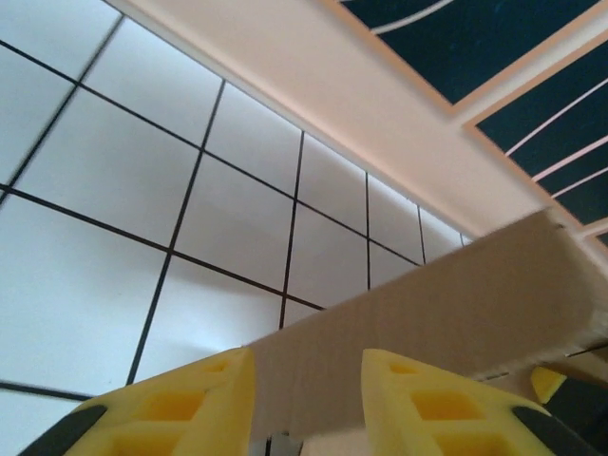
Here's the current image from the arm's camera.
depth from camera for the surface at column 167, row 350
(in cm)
23.7cm
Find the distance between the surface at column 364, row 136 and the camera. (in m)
0.468m
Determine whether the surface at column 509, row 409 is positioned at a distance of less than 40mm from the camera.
no
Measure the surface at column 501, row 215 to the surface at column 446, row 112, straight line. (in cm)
23.4cm
